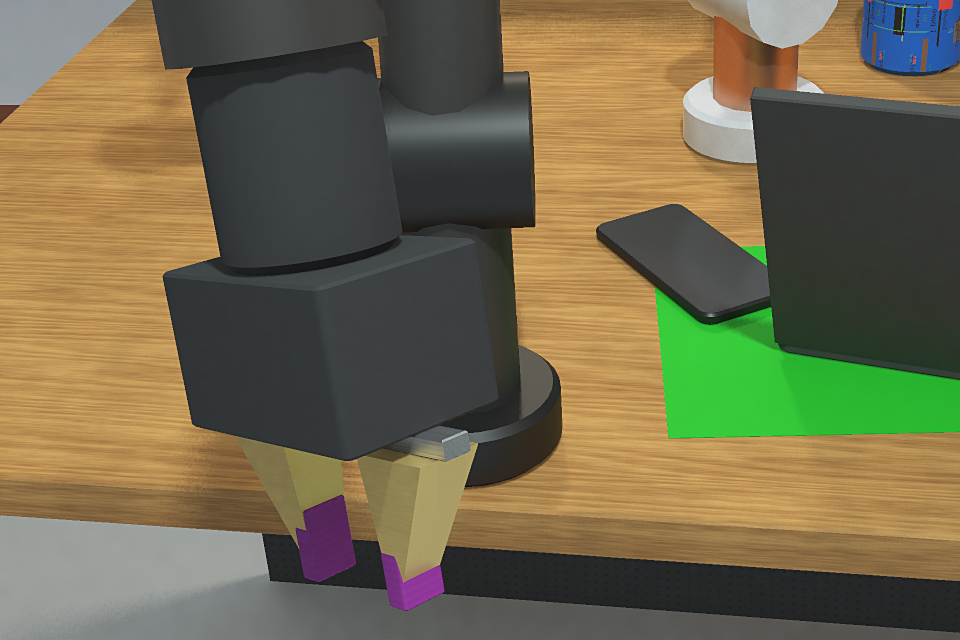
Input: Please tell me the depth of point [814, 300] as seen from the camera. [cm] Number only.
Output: 85.5
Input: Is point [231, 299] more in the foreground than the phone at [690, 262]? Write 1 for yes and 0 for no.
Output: 1
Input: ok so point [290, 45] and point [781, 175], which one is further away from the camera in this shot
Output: point [781, 175]
